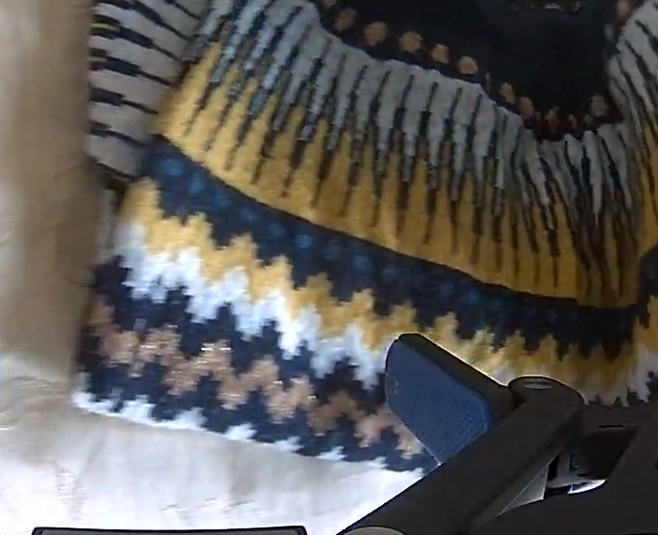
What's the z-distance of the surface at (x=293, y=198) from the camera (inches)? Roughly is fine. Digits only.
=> 10
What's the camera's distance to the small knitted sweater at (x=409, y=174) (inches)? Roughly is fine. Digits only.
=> 11
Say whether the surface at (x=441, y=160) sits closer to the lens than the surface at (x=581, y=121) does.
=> Yes
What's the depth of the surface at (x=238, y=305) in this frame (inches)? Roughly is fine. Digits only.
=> 9
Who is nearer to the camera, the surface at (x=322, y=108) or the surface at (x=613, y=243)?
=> surface at (x=322, y=108)
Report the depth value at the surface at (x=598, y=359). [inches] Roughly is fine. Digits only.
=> 11
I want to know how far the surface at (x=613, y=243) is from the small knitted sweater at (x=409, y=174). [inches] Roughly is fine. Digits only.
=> 4
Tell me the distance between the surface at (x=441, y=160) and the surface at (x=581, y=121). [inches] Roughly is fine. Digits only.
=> 4
